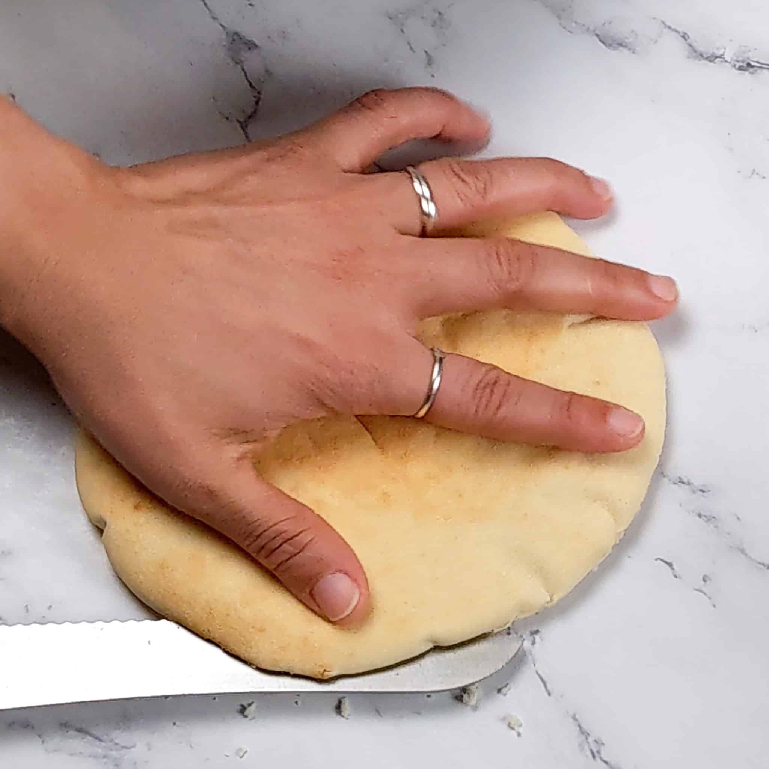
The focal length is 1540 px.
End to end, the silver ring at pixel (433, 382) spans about 0.019 meters.
